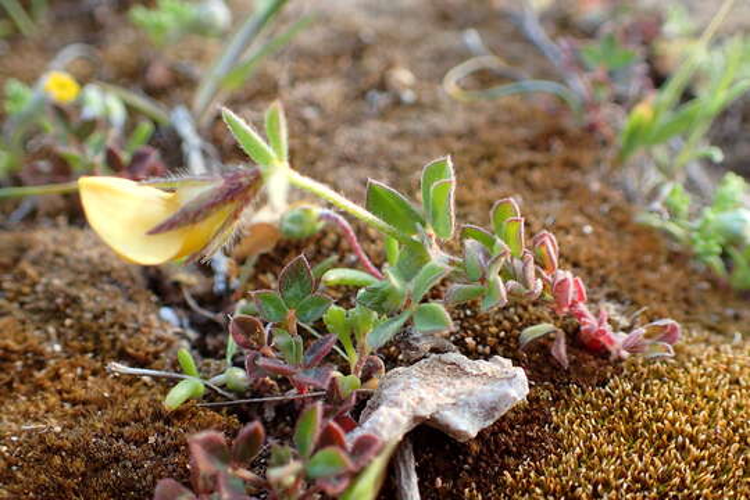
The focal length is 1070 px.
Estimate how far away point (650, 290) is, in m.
0.121
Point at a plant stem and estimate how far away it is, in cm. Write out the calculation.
Pixel: (163, 375)
Edges: (107, 365), (235, 397)
Apparent span = √((235 - 107)² + (397 - 365)²) = 132 px
True span ≈ 1.3 cm
Depth = focal length × true span / apparent span = 1070 × 1.3 / 132 = 10.5 cm
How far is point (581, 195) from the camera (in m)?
0.134
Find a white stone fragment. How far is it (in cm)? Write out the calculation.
Pixel: (443, 396)
Edges: (363, 413), (527, 381)
Apparent span = √((527 - 363)² + (413 - 381)²) = 167 px
True span ≈ 1.5 cm
Depth = focal length × true span / apparent span = 1070 × 1.5 / 167 = 9.6 cm
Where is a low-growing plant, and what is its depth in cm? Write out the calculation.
Pixel: (402, 270)
Edges: (85, 195), (677, 328)
Apparent span = √((677 - 85)² + (328 - 195)²) = 607 px
True span ≈ 5.5 cm
Depth = focal length × true span / apparent span = 1070 × 5.5 / 607 = 9.7 cm
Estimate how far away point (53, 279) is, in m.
0.121
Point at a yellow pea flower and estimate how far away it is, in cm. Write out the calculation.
Pixel: (165, 215)
Edges: (86, 218), (243, 209)
Apparent span = √((243 - 86)² + (218 - 209)²) = 157 px
True span ≈ 1.4 cm
Depth = focal length × true span / apparent span = 1070 × 1.4 / 157 = 9.5 cm
